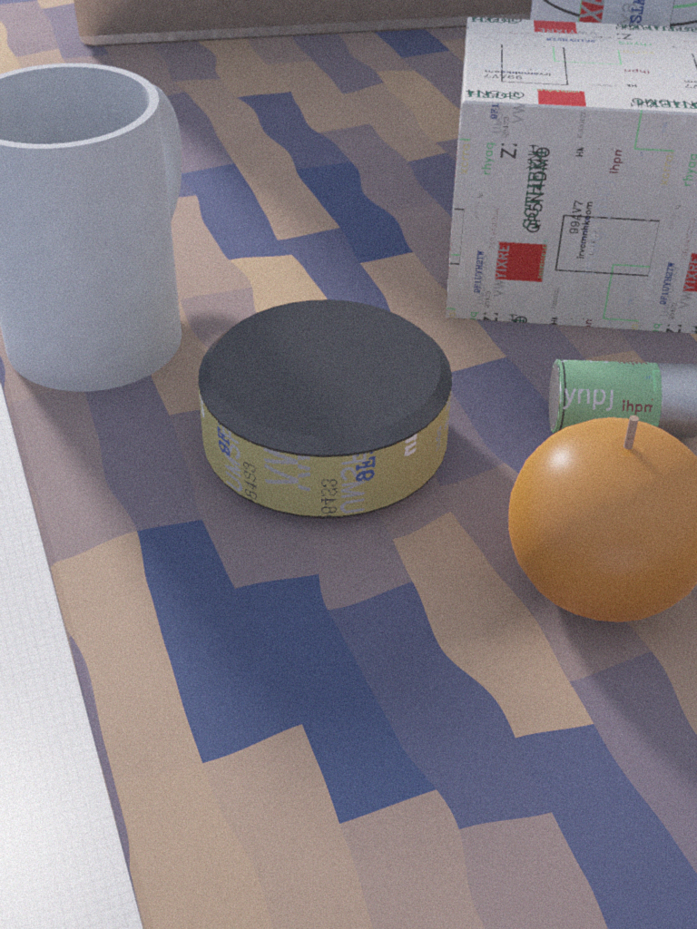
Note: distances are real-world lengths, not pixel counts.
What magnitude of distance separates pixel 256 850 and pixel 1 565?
131.3 centimetres

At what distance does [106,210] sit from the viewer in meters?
0.393

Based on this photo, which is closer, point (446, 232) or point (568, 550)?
point (568, 550)

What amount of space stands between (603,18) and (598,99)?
9.5 centimetres

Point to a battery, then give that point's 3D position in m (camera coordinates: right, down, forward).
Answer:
(624, 394), at (0.094, -0.024, 0.403)

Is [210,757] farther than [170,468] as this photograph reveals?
No

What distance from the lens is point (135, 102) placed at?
0.421 metres

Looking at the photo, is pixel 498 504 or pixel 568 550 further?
pixel 498 504

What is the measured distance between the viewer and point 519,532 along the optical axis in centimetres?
33.8

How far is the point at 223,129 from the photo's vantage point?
604 mm

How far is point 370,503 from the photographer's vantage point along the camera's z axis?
380 millimetres

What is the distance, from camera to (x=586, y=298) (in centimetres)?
46.3

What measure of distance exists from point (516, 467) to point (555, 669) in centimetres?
8.8

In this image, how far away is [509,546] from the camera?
1.239 feet

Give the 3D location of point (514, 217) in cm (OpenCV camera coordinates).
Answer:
(6.2, -9.3, 44.3)

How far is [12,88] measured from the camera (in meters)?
0.419

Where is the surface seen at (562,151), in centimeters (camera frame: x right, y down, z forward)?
(7.7, -11.3, 42.4)

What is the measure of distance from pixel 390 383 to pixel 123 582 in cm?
10.6
